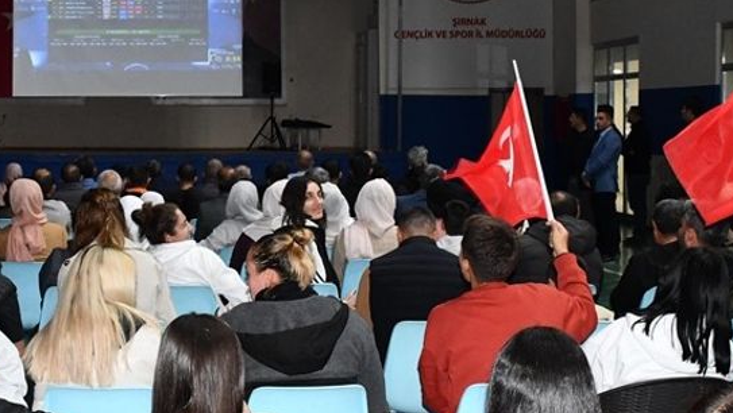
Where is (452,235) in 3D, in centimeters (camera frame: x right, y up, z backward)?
(41, -14, -655)

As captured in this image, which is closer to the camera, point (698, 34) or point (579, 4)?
point (698, 34)

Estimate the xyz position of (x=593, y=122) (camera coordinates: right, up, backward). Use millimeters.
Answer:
(2741, 1041, -16767)

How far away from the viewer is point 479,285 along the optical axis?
426cm

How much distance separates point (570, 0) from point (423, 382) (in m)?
13.3

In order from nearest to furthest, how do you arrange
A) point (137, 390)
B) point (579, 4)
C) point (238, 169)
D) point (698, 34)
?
point (137, 390), point (238, 169), point (698, 34), point (579, 4)

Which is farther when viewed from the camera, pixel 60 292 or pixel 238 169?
pixel 238 169

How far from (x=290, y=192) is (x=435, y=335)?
9.34 feet

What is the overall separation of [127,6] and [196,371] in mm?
15274

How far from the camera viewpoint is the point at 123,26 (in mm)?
17369

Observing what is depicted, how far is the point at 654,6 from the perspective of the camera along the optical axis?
14913 mm

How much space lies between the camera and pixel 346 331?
404 centimetres

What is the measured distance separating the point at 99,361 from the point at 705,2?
1137 centimetres

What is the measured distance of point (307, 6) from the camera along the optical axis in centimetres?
1960

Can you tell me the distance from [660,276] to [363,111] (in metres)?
14.0

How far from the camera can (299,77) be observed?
19.7 m

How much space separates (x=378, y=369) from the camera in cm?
411

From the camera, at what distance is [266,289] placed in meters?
4.15

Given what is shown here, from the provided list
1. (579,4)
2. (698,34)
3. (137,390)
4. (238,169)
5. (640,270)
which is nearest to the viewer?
(137,390)

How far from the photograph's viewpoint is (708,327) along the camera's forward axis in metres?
3.88

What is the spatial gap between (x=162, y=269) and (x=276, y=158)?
11252 millimetres

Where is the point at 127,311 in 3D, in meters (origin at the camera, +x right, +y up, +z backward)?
(-0.70, -0.31, -3.87)

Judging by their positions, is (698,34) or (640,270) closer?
(640,270)
